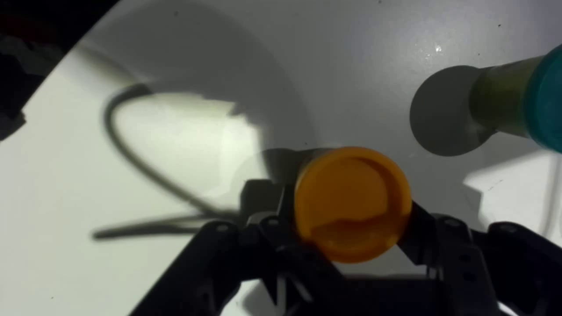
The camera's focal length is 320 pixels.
[request] If the wrist camera were aimed at the yellow-orange lid, which way should it pan to aim at the teal-lidded cup, left or right?
[reply] right
[request] Which half, top or bottom, does the teal-lidded cup occupy after the frame is given a three-quarter turn anticlockwise?
[reply] bottom
[request] If someone viewed this photo upside down, would the yellow-orange lid look higher than the teal-lidded cup to them?
[reply] yes
